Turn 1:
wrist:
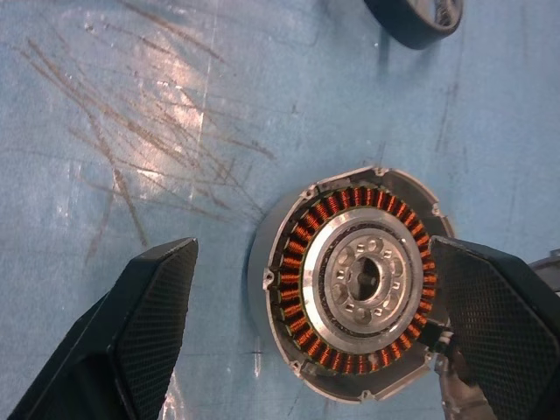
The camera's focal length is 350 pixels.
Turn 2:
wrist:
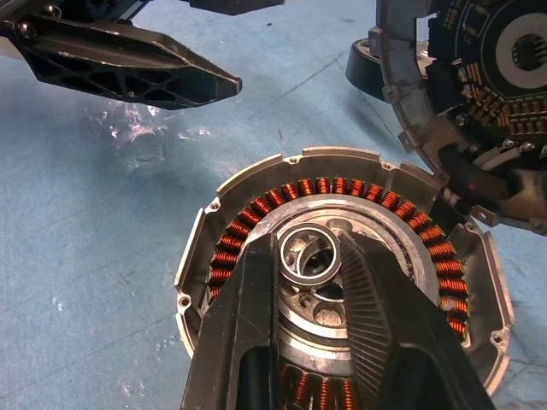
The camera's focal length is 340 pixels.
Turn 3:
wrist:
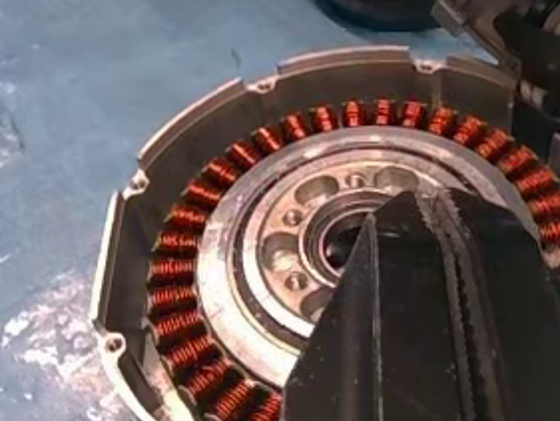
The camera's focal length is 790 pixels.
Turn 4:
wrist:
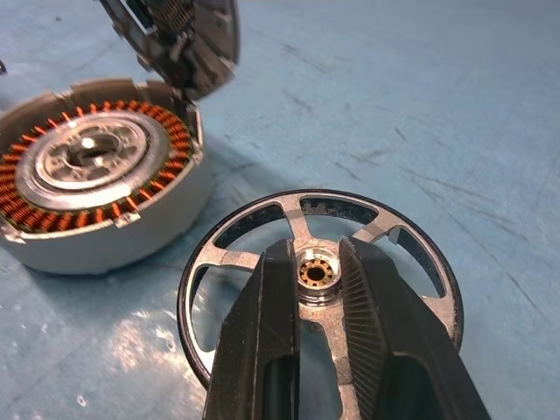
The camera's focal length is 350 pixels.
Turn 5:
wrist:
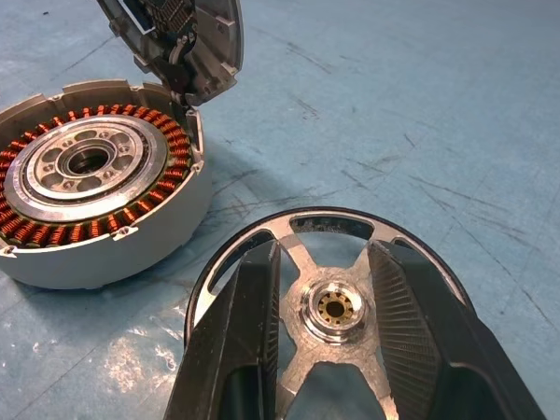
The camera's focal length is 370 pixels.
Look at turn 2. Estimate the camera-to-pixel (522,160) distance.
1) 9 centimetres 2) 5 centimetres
1)
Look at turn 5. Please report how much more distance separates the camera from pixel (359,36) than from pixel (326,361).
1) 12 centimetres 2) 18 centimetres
2)
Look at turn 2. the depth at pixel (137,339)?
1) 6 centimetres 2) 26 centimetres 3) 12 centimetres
3)
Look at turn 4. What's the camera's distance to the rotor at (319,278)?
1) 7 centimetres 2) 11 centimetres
2)
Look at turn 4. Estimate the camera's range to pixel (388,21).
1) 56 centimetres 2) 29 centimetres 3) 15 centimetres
2)
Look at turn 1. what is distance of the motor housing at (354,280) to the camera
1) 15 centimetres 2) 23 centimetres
1)
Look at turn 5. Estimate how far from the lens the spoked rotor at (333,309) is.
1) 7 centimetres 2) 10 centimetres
2)
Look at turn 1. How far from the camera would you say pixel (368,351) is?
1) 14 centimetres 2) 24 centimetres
1)
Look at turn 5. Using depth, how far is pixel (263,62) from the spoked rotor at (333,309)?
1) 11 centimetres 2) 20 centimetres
2)
